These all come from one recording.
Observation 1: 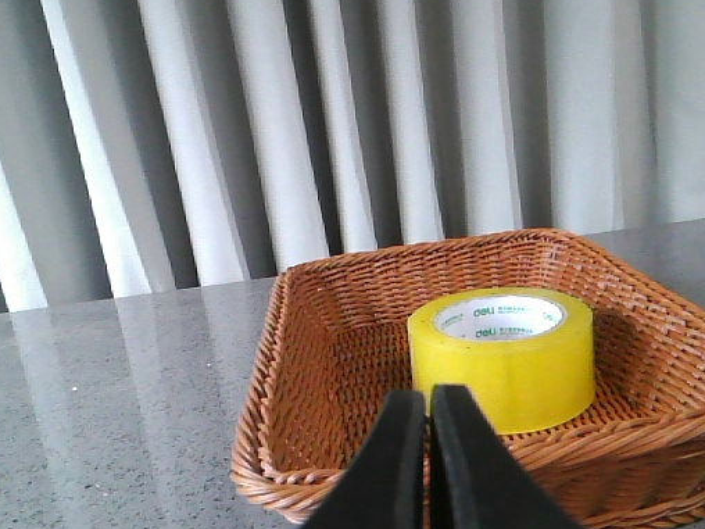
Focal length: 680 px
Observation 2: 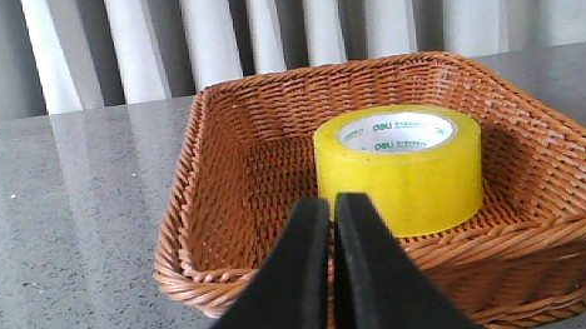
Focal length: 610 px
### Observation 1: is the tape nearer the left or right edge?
Right.

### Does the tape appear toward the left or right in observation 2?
Right.

